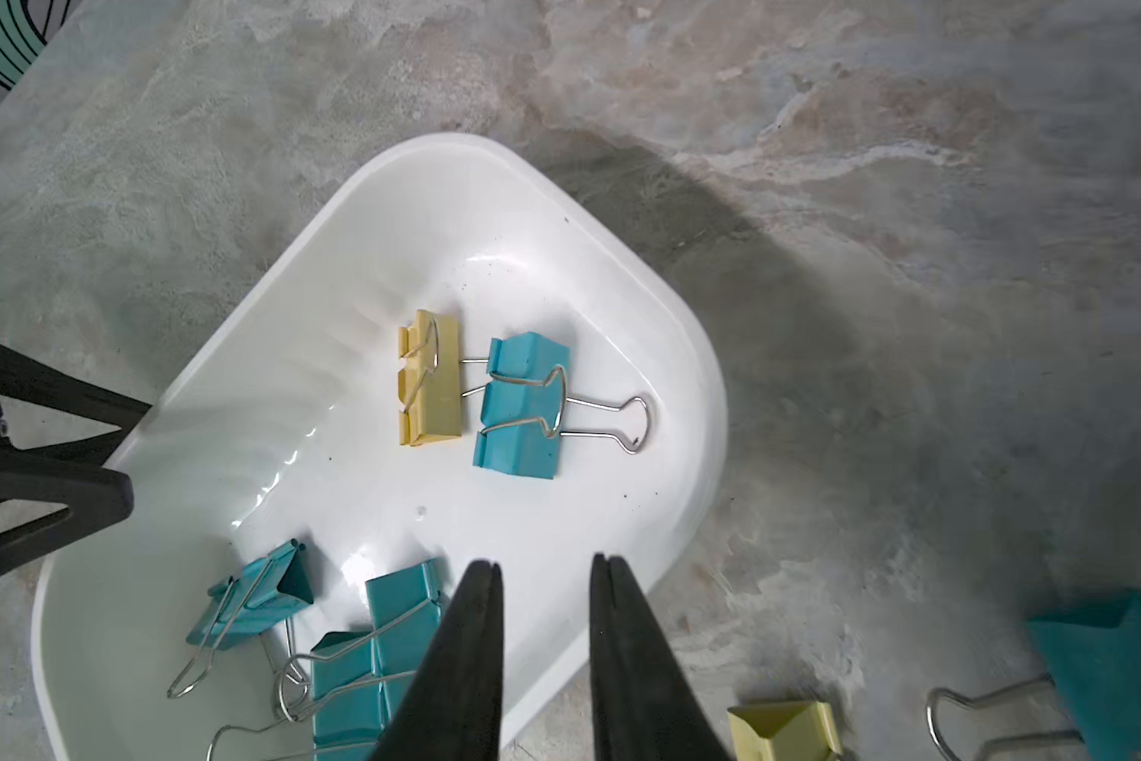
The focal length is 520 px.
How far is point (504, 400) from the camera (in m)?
0.203
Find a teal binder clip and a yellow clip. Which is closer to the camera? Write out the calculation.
Teal binder clip: at (1139, 653), depth ≈ 13.6 cm
Yellow clip: at (429, 398), depth ≈ 21.4 cm
Compare the depths: 13.6 < 21.4
Closer: teal binder clip
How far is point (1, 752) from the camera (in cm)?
27.0
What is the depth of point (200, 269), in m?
0.304
